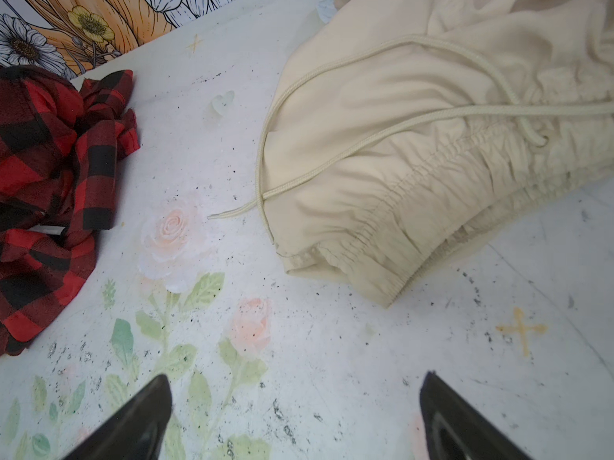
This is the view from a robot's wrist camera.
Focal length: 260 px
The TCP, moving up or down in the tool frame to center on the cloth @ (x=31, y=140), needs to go 1.8 inches up.
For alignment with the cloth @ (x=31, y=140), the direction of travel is left.
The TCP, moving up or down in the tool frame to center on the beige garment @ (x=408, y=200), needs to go 1.2 inches up.
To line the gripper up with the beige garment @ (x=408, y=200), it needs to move 2.9 inches right.
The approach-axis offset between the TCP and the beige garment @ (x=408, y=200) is 3.8 inches.
